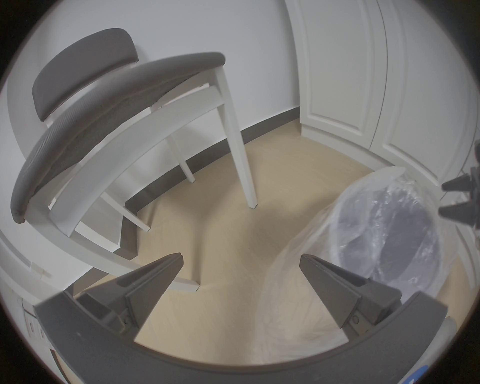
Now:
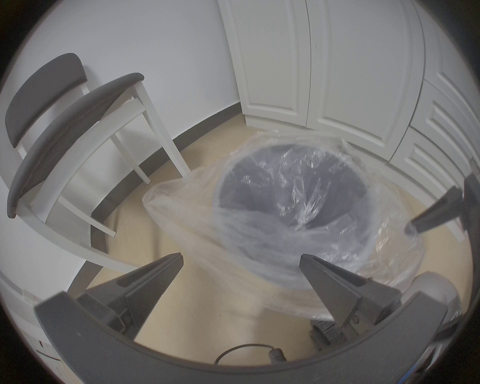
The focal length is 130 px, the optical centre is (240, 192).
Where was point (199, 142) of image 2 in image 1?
[250, 146]
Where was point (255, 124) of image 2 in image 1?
[311, 136]
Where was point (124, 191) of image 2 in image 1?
[165, 184]
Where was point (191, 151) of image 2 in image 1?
hidden
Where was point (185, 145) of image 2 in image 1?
hidden
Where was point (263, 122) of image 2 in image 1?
[321, 135]
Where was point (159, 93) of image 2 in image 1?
hidden
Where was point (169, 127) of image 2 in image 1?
[222, 125]
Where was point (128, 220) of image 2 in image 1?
[166, 216]
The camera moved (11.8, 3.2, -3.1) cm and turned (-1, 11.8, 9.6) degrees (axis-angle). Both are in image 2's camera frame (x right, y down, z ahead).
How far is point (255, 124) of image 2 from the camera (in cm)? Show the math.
Match in image 1: (311, 136)
Lens distortion: too large to triangulate
Estimated depth: about 74.9 cm
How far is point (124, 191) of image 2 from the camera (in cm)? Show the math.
Match in image 1: (165, 184)
Lens distortion: too large to triangulate
Estimated depth: about 56.9 cm
